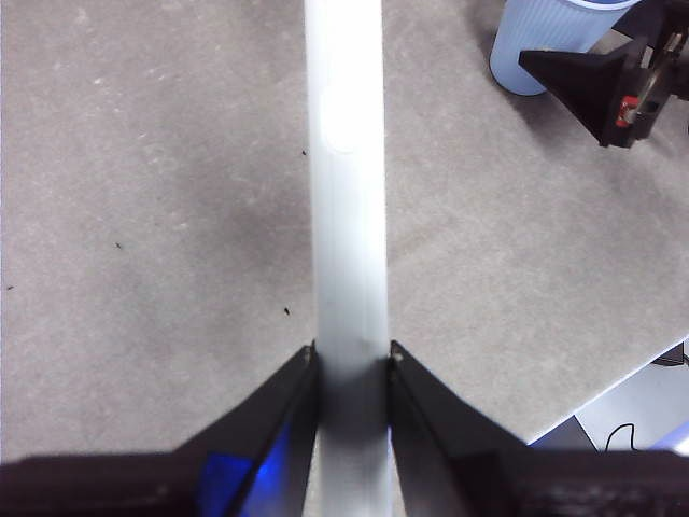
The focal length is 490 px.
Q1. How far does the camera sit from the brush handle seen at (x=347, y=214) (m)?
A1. 0.114 m, roughly.

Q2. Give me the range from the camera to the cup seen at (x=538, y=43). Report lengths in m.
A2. 0.343 m from the camera.

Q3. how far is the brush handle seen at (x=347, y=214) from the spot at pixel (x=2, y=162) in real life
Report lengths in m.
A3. That's roughly 0.354 m.

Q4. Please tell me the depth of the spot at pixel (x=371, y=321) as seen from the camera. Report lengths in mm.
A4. The spot at pixel (x=371, y=321) sits about 115 mm away.

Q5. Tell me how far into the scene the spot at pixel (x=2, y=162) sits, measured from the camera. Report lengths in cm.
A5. 35.5 cm, roughly.

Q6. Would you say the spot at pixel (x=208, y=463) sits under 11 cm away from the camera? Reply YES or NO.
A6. YES

